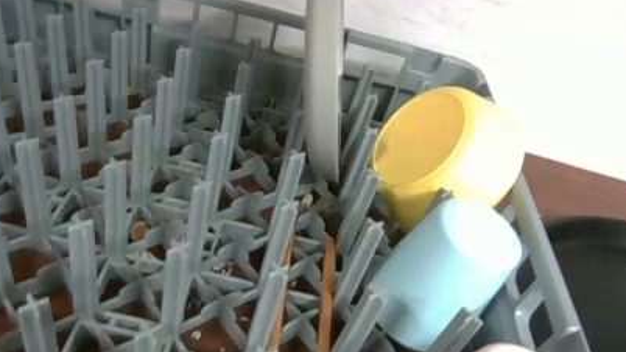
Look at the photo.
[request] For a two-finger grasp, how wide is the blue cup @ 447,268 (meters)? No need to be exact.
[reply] 0.06 m
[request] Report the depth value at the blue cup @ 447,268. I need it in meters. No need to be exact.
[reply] 0.29 m
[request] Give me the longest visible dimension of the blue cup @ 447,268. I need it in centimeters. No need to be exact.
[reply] 10 cm
